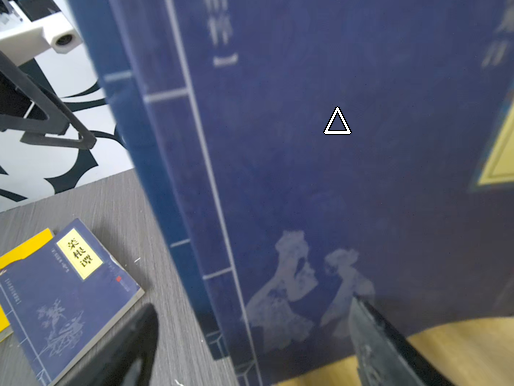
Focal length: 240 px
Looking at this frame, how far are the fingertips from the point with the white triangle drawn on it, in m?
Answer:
0.074
